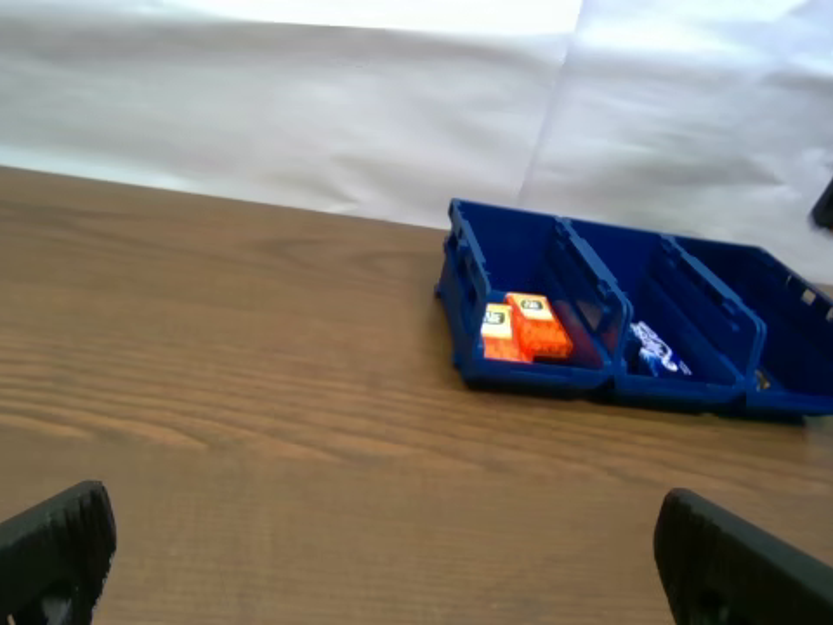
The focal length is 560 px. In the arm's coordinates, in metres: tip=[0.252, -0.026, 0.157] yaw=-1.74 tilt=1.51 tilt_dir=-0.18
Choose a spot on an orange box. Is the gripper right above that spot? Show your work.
Orange box: at (537, 328)
Where the gripper would land: below the picture
Gap right in the picture ≈ 0.123 m
Gap up in the picture ≈ 0.286 m
Picture right, in the arm's axes = (cos(yaw), sin(yaw)) = (cos(-1.74), sin(-1.74)) = (-0.168, -0.986)
Picture up, in the arm's axes = (-sin(yaw), cos(yaw)) = (0.986, -0.168)
Move = gap right * picture right + gap up * picture up = 0.123 * (-0.168, -0.986) + 0.286 * (0.986, -0.168) = (0.261, -0.169) m
Goal = tip + move = (0.252, -0.026) + (0.261, -0.169) = (0.513, -0.195) m
Distance to move = sqrt(0.261^2 + (-0.169)^2) = 0.311 m
Lined up (within 0.02 m)? 0.311 >= 0.02, so no
